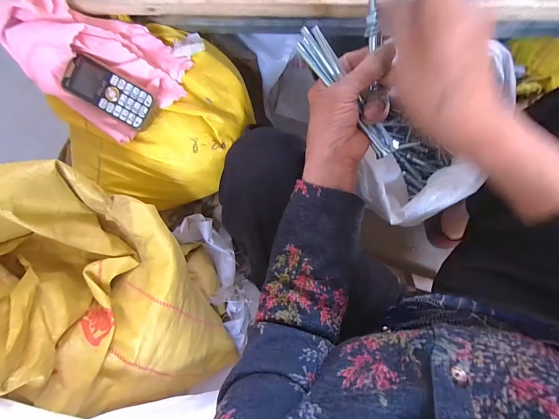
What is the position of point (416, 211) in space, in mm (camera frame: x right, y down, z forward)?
(204, 4, 395)

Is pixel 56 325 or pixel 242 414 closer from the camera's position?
pixel 242 414

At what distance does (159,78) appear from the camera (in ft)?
1.265

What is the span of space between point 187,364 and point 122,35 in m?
0.476

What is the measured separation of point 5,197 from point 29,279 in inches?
3.88

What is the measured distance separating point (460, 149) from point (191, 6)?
34.5cm

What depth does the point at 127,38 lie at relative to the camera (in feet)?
1.241

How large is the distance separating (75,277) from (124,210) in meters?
0.124

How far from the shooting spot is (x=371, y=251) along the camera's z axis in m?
0.737

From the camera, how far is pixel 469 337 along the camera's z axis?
21.8 centimetres

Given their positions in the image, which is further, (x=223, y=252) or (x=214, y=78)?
(x=223, y=252)

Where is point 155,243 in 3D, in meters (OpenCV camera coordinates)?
(-0.161, 0.044, 0.343)

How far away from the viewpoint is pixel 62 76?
14.76 inches

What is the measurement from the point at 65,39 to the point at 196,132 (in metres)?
0.205

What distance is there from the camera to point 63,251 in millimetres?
357

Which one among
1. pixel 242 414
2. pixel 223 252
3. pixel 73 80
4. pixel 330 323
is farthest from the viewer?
pixel 223 252

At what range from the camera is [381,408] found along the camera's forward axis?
175 millimetres

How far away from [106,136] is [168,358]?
0.329 metres

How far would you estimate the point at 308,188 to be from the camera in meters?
0.272

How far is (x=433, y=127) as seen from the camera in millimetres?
200

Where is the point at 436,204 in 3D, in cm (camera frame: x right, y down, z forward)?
(23.2, -0.8, 39.2)

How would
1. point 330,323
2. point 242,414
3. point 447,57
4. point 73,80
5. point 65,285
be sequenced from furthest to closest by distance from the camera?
point 73,80 → point 65,285 → point 330,323 → point 242,414 → point 447,57

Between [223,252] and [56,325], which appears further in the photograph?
[223,252]
